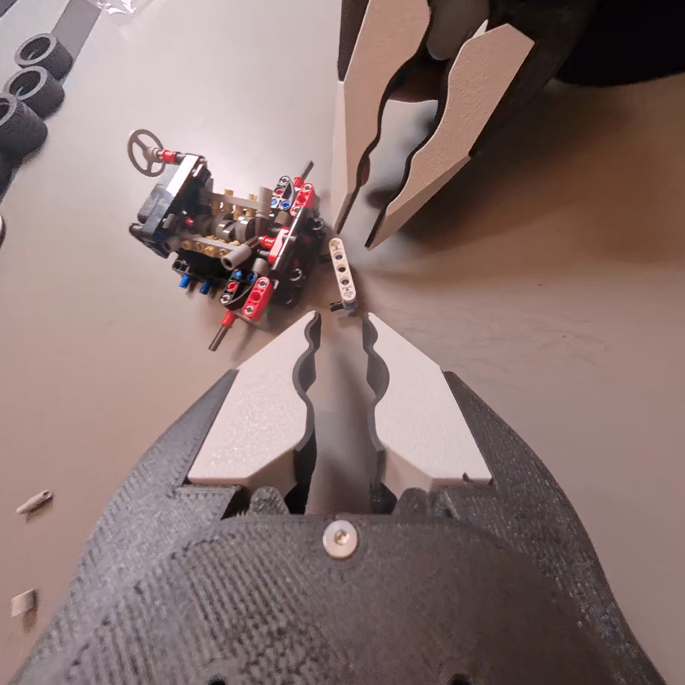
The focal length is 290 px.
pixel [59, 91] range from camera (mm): 254
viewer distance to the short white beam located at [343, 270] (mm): 165
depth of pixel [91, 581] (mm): 48
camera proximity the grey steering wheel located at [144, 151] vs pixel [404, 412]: pixel [404, 412]
